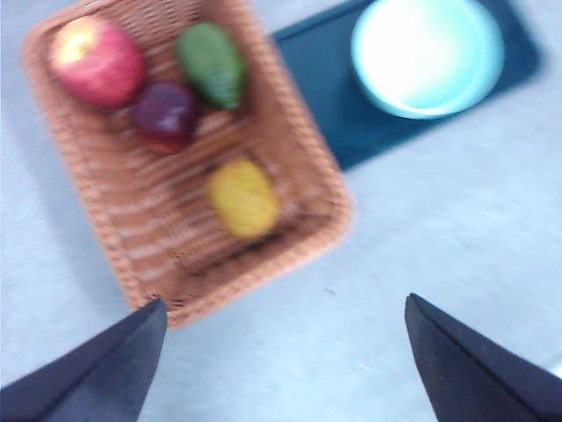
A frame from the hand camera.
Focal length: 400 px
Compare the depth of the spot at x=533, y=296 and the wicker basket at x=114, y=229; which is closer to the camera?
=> Pretty sure it's the wicker basket at x=114, y=229.
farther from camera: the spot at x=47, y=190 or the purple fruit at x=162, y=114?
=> The spot at x=47, y=190, I'd say.
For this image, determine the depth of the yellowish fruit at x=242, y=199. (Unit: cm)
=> The depth is 33.5 cm.
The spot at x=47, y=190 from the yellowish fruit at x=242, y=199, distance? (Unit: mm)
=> Best guess: 206 mm.
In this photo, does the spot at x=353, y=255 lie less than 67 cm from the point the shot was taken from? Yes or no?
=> yes
